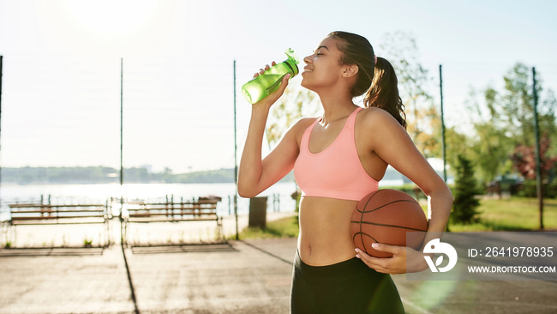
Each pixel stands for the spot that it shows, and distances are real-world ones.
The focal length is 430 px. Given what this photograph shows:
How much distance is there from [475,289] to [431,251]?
15.5ft

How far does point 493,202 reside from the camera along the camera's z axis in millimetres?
20508

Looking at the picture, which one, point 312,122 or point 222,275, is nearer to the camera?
point 312,122

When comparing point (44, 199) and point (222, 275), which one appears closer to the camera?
point (222, 275)

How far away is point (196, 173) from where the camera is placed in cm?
1193

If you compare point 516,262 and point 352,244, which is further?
point 516,262

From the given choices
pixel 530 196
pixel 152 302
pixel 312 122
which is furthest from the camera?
pixel 530 196

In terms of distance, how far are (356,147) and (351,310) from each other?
2.08 feet

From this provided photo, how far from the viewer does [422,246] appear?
1.53 metres

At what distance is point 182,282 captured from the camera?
19.7 ft

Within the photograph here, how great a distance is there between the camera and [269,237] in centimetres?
1036

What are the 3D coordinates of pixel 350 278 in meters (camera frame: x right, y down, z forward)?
(0.28, 0.48, 1.70)

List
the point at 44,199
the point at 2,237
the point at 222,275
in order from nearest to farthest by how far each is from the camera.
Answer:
1. the point at 222,275
2. the point at 2,237
3. the point at 44,199

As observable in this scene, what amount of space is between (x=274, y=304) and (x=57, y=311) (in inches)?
94.1

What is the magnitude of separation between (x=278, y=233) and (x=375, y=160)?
30.0 feet

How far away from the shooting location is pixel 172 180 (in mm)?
11181

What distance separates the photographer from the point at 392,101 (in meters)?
1.93

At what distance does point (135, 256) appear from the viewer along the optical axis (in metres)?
8.08

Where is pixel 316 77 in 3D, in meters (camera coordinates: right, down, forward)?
(0.16, -0.34, 1.85)

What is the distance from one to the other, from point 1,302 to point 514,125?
130 ft

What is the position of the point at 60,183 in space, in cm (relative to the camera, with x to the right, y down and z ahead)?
(-512, 61, 1004)

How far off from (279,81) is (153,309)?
376 centimetres

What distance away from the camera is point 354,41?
6.09ft
